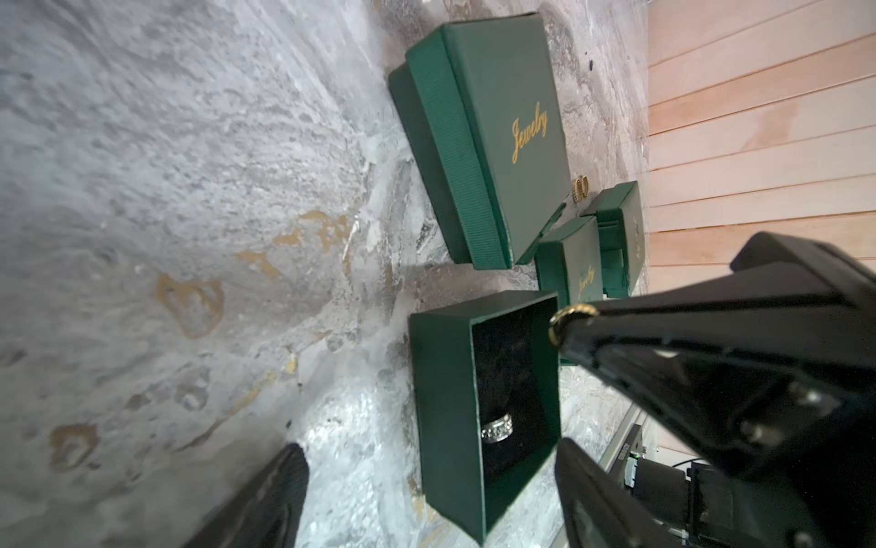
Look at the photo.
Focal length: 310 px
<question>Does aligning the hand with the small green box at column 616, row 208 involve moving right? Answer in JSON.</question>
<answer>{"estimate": true}</answer>
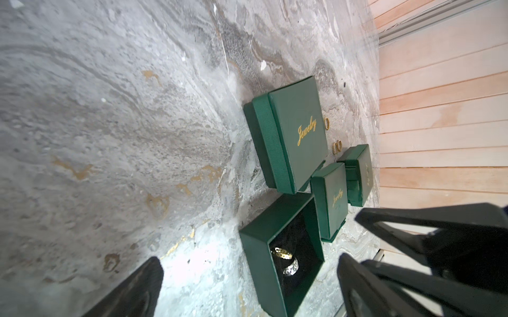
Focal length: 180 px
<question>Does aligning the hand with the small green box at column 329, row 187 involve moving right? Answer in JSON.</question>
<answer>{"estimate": true}</answer>
